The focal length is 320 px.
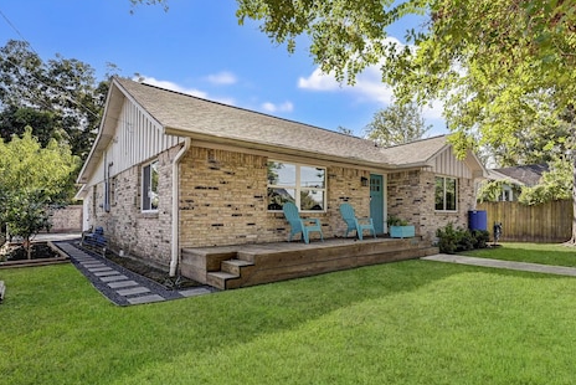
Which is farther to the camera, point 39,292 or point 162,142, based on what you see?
point 162,142

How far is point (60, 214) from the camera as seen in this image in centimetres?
2640

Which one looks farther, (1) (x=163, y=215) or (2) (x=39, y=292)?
(1) (x=163, y=215)

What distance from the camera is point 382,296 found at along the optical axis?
4896 mm

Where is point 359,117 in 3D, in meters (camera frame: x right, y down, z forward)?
(6.13, -6.21, 27.02)

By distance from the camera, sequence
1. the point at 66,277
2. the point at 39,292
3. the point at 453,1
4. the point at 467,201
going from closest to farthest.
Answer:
the point at 453,1 < the point at 39,292 < the point at 66,277 < the point at 467,201

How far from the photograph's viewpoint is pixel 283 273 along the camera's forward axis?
619 cm

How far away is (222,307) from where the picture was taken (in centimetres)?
457

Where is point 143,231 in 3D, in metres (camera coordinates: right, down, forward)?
(-3.67, 1.05, 8.66)

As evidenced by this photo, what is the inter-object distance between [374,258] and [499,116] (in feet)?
13.4

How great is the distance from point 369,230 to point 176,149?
6235 mm

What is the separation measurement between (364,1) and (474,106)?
3437mm

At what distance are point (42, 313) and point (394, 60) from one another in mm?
5735

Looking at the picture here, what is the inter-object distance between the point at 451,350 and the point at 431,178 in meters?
8.82

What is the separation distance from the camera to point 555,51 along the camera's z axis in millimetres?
1839

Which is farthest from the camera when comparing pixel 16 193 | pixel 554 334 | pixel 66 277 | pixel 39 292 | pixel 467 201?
pixel 467 201

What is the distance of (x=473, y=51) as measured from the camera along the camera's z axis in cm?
381

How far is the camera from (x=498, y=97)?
4852 millimetres

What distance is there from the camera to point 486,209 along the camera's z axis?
14.1 m

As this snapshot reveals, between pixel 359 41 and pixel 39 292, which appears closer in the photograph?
pixel 359 41

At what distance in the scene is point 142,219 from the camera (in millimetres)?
8809

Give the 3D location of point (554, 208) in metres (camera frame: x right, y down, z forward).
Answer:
(11.02, 0.65, 12.27)

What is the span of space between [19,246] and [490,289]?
1354 centimetres
